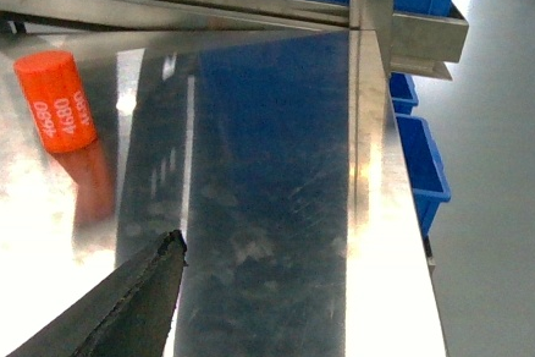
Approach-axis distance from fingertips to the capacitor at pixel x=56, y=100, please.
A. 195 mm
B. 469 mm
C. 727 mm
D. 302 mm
D
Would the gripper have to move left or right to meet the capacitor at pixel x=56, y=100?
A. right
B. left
B
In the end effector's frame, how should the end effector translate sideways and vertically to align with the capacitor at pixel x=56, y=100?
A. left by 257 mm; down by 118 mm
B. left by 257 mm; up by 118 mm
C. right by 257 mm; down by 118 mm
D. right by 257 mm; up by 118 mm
A
